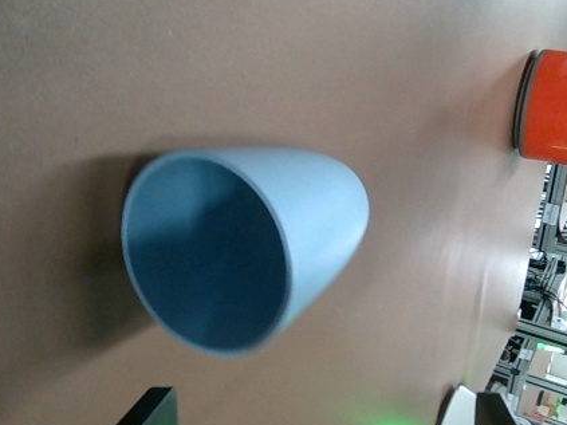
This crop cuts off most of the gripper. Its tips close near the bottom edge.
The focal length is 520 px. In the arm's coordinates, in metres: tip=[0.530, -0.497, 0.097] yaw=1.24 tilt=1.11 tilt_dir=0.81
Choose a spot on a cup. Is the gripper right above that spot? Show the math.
Cup: pixel (240, 240)
Where the gripper would land: (111, 329)
Gap right in the image: about 0.067 m
Gap up in the image: about 0.010 m
Image right, in the arm's axes = (cos(yaw), sin(yaw)) = (cos(1.24), sin(1.24)) = (0.325, 0.946)
Image up, in the arm's axes = (-sin(yaw), cos(yaw)) = (-0.946, 0.325)
Move = gap right * image right + gap up * image up = 0.067 * (0.325, 0.946) + 0.010 * (-0.946, 0.325) = (0.012, 0.067) m
Target = tip + move = (0.530, -0.497) + (0.012, 0.067) = (0.542, -0.430) m
Length of the move = sqrt(0.012^2 + 0.067^2) = 0.068 m
Lined up (within 0.02 m)? 0.068 >= 0.02, so no
